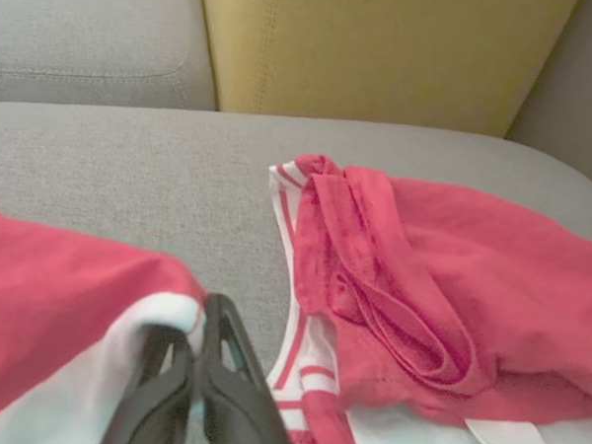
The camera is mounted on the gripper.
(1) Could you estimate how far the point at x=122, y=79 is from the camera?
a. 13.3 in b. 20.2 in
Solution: b. 20.2 in
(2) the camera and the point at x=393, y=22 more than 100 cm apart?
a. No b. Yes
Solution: a. No
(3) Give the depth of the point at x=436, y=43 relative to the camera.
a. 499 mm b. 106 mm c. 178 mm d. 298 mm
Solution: a. 499 mm
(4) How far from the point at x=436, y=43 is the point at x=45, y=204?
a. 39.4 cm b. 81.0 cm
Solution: a. 39.4 cm
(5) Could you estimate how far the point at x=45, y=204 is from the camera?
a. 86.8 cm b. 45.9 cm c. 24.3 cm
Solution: c. 24.3 cm
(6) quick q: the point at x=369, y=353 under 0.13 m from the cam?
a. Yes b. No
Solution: b. No
